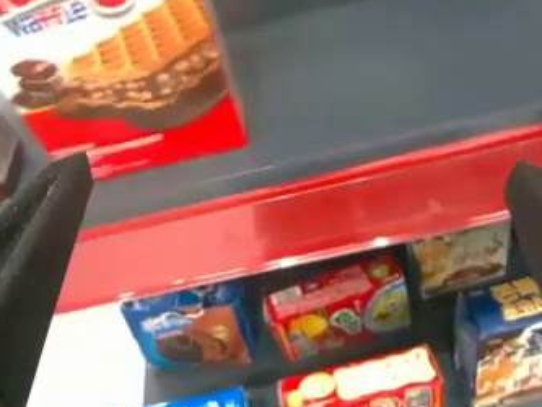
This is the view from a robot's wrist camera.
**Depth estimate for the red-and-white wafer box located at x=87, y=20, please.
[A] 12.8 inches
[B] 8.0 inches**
B

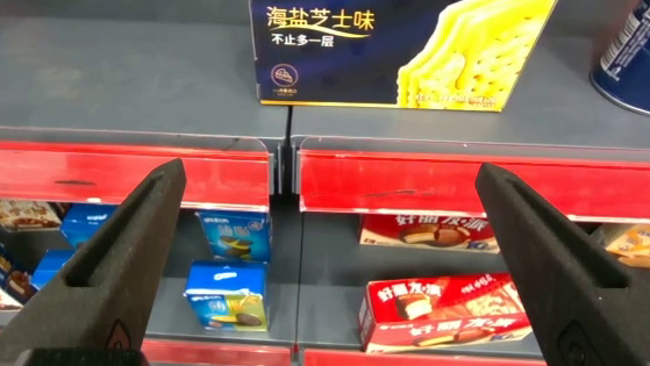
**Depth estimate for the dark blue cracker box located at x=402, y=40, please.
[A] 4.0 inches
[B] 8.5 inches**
B

